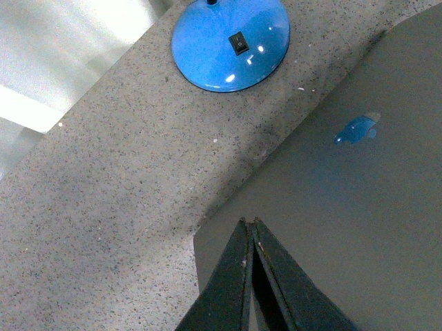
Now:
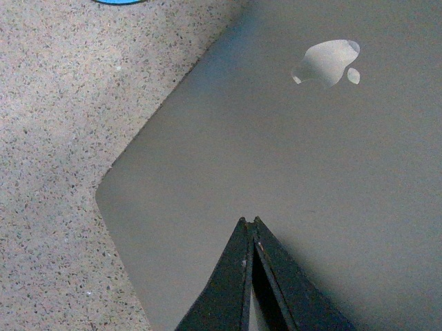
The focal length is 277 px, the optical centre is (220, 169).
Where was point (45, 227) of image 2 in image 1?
[152, 257]
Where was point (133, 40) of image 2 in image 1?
[228, 120]
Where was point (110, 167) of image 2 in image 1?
[205, 217]
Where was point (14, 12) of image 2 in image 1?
[139, 92]
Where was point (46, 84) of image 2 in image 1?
[159, 147]
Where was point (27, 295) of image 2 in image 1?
[135, 308]
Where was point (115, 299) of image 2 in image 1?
hidden
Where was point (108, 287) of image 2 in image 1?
hidden
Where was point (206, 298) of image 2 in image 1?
on the gripper
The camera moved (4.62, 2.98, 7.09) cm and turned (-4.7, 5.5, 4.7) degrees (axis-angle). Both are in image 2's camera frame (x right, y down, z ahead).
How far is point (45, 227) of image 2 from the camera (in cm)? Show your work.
Match in image 1: (152, 257)
Lens distortion: small
With the camera's turn undone = (152, 257) rotated by (4.7, -5.5, -4.7) degrees = (132, 241)
Disparity in x = 132 - 45 = 87 px
Pixels from centre = 132 - 220 = -88 px
Depth = (focal length × move right - pixels from centre × move ahead) / disparity = (277 × 4.62 - (-88) × 7.09) / 87 = (1279.74 - (-623.92)) / 87 = 1903.66 / 87 = 21.9 cm
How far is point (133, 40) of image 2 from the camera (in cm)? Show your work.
Match in image 1: (228, 120)
Lens distortion: small
With the camera's turn undone = (228, 120) rotated by (4.7, -5.5, -4.7) degrees = (196, 97)
Disparity in x = 196 - 133 = 63 px
Pixels from centre = 196 - 220 = -24 px
Depth = (focal length × move right - pixels from centre × move ahead) / disparity = (277 × 4.62 - (-24) × 7.09) / 63 = (1279.74 - (-170.16)) / 63 = 1449.9 / 63 = 23.0 cm
